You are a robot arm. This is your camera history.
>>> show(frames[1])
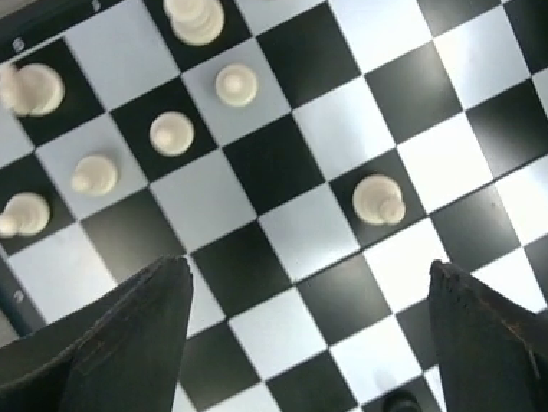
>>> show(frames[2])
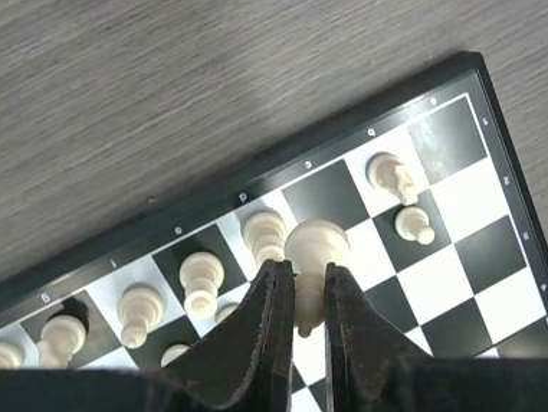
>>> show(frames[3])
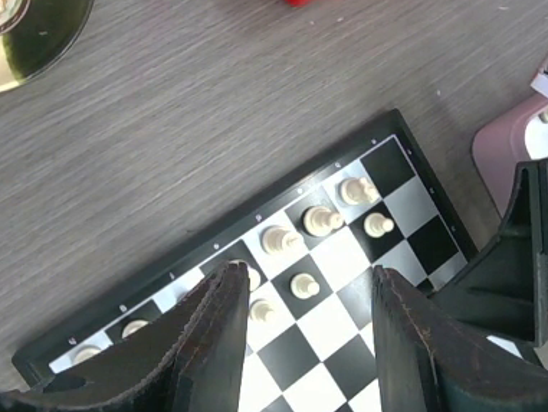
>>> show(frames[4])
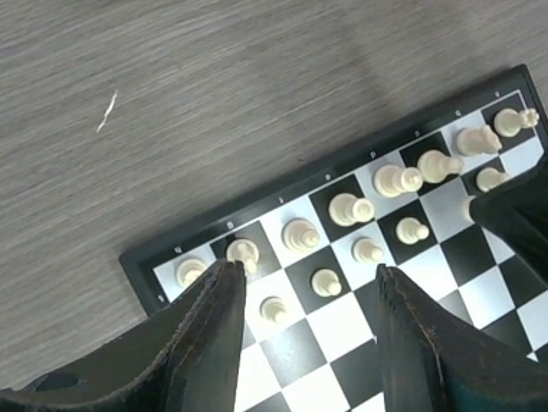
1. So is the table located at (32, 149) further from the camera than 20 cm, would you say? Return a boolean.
True
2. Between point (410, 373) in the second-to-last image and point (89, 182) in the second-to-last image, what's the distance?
28.9 cm
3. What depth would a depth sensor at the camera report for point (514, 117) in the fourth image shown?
34.6 cm
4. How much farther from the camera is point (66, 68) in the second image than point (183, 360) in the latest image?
15.9 cm
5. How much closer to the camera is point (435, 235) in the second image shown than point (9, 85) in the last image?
4.9 cm
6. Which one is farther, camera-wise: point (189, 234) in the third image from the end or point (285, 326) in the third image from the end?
Point (189, 234) in the third image from the end
